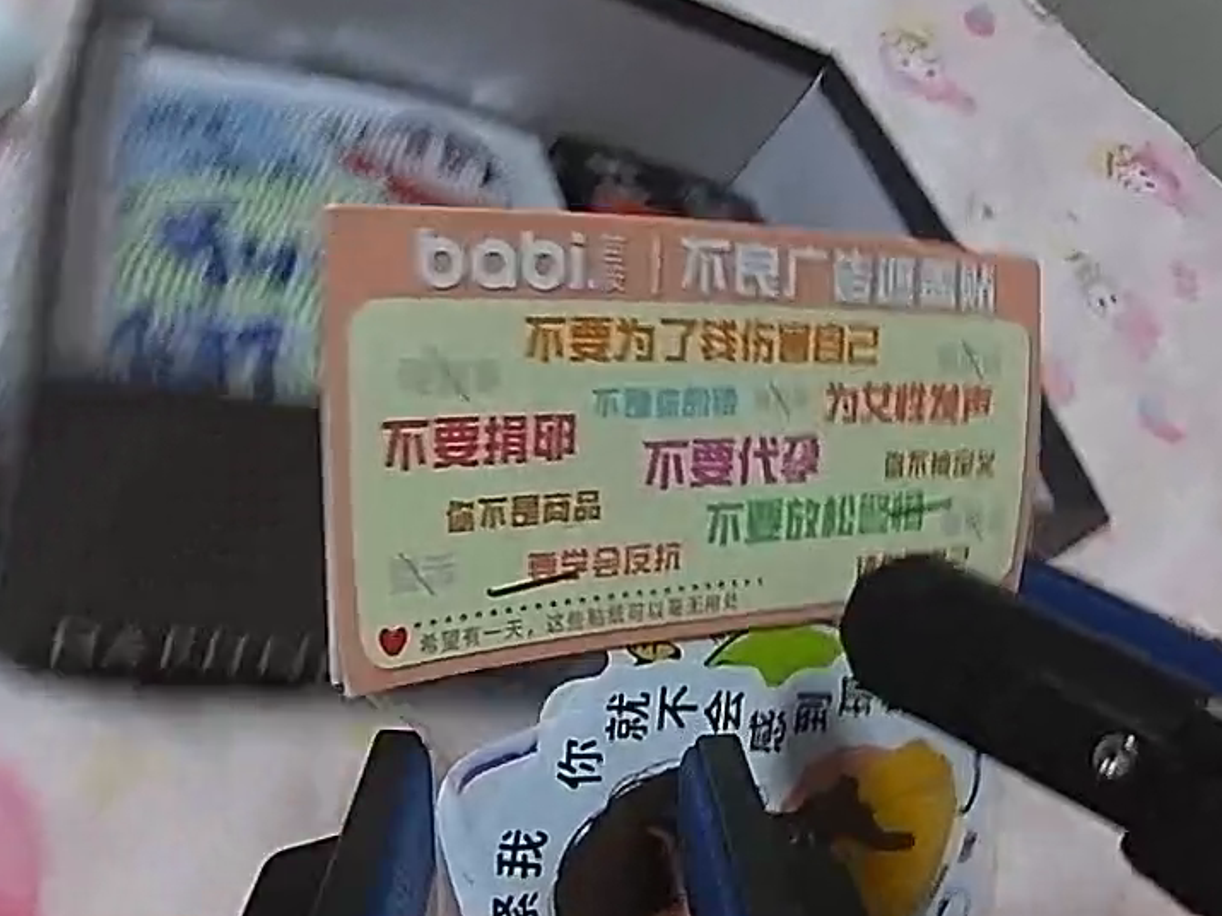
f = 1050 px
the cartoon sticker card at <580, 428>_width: 5.2 centimeters
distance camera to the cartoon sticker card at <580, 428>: 12.3 centimeters
